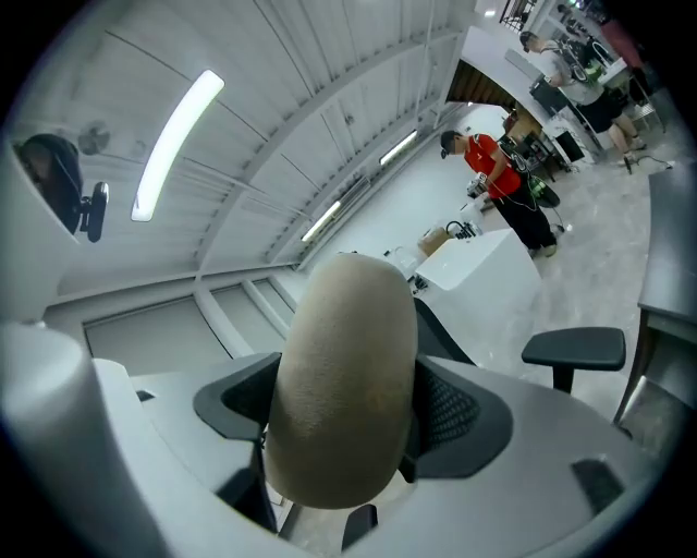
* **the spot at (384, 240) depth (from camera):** 4261 mm
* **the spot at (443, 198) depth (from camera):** 3760 mm
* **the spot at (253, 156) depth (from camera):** 1453 mm
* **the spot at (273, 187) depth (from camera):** 2098 mm
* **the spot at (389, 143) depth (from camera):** 2817 mm
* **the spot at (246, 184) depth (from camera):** 1522 mm
